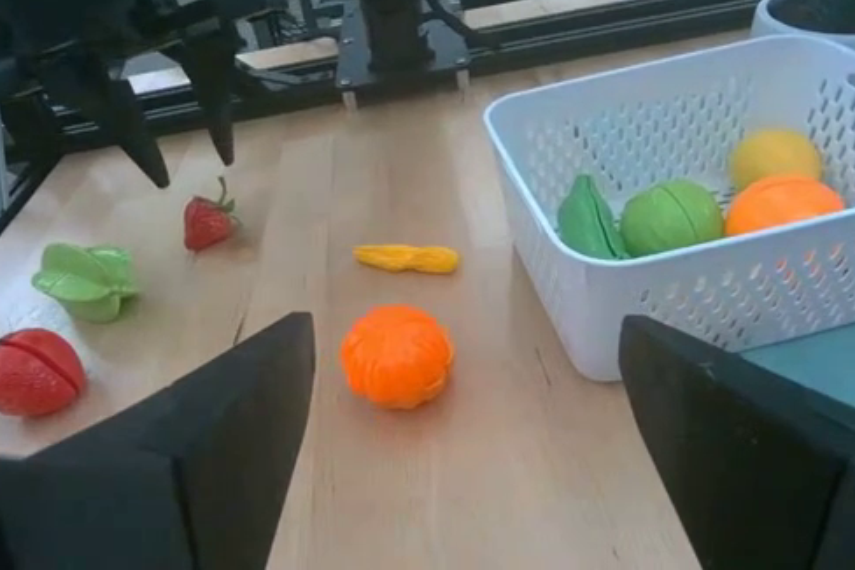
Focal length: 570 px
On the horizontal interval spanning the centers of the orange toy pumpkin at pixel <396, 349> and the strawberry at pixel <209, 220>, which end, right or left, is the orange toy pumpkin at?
right

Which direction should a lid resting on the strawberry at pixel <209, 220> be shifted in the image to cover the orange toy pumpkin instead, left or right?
right

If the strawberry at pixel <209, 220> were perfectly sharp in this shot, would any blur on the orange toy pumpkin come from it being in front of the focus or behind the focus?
in front of the focus

